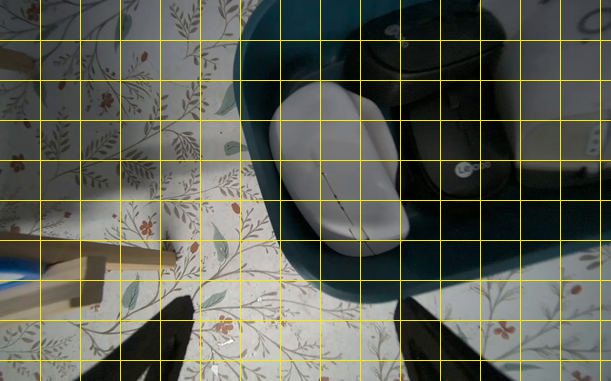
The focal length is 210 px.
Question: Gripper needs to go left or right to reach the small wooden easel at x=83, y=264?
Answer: left

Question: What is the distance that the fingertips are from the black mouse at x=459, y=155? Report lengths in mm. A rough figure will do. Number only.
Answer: 133

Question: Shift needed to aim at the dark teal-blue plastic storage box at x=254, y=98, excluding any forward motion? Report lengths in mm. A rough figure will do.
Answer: left 27, then up 75

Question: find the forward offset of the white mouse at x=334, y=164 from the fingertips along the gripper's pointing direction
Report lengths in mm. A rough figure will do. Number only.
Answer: 44

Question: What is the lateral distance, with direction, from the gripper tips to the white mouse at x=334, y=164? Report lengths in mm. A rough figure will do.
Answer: right 19

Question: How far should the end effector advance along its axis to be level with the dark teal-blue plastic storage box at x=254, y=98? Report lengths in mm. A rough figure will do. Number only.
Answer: 73

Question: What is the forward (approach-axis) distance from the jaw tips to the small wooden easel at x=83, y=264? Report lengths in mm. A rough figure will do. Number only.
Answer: 15

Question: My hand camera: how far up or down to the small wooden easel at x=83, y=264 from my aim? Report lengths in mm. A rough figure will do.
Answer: up 8

